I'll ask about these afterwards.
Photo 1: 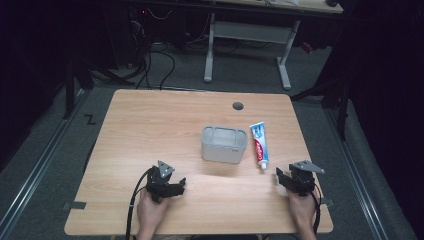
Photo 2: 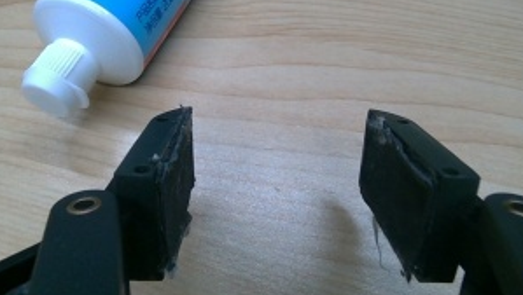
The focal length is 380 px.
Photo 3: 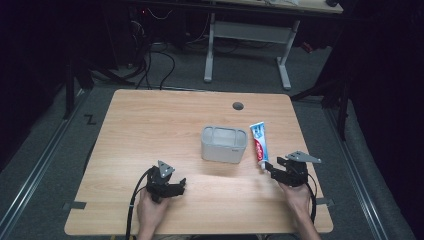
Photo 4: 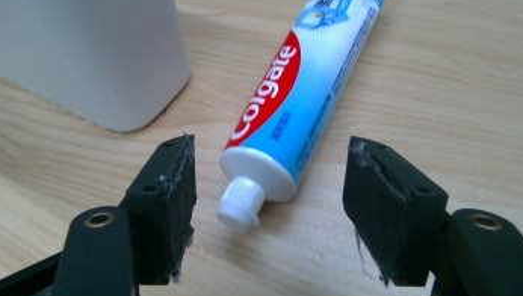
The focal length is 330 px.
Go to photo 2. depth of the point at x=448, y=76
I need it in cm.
15.0 cm from the camera.
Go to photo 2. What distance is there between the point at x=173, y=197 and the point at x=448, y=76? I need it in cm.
Straight line: 12.3 cm.
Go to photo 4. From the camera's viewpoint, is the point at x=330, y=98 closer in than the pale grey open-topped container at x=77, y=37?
Nope.
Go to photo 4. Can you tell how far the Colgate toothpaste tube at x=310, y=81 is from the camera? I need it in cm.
About 16.3 cm from the camera.
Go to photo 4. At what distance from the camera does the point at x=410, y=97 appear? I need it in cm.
20.1 cm or so.
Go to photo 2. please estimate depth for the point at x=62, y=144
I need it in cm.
Around 12.3 cm.
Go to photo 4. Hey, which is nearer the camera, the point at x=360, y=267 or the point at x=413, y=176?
the point at x=413, y=176
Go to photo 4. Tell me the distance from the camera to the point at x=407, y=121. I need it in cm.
19.1 cm, roughly.
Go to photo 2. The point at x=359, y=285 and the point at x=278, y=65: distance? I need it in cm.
About 8.2 cm apart.
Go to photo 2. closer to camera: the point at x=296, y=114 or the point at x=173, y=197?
The point at x=173, y=197 is closest.
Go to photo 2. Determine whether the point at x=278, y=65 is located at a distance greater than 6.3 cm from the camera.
Yep.
